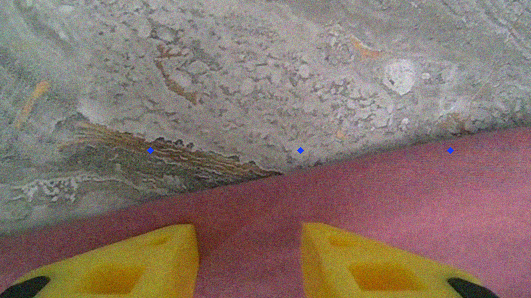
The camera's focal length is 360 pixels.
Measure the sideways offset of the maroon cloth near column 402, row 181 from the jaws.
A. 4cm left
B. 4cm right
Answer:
B
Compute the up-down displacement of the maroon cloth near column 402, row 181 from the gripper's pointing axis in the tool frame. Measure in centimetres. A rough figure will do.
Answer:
1cm up.
